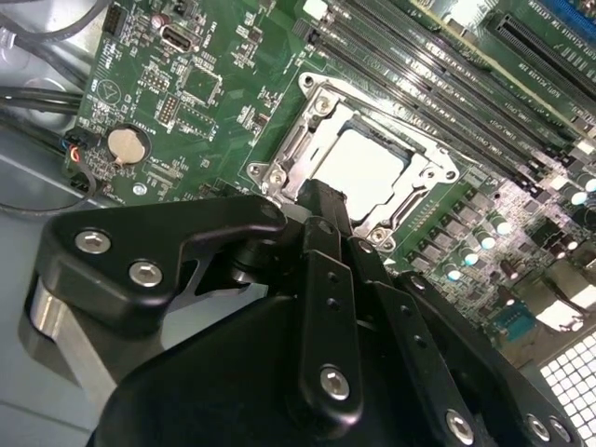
Between the surface at [404, 87] and the surface at [445, 234], the one more in the foreground is the surface at [404, 87].
The vector from the surface at [445, 234] to the surface at [325, 276] has a length of 15.5 cm.
The camera is separated from the surface at [497, 20] by 16.4 cm.
From the surface at [404, 87] to the surface at [442, 23] it is 3.2 cm.
From the lens, the surface at [499, 88] is about 18.2 cm away.
Measured from the camera, the surface at [442, 23] is 17.0 cm away.
